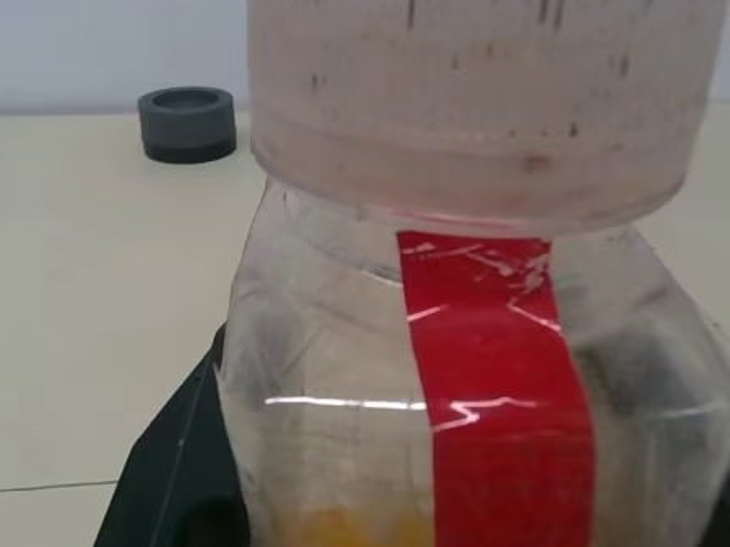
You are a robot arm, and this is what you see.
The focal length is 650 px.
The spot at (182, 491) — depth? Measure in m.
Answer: 0.062 m
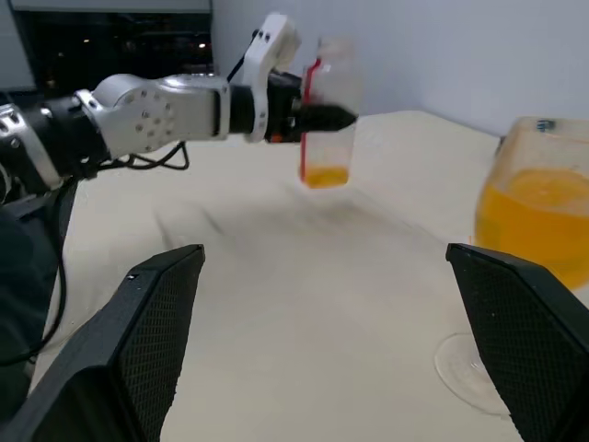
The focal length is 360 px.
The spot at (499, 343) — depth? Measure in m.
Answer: 0.078 m
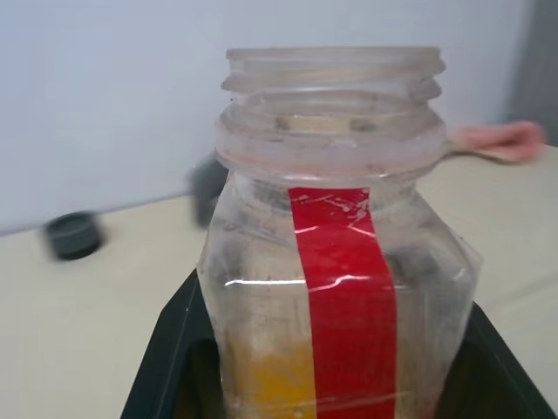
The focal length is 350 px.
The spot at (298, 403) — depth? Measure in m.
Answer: 0.063 m
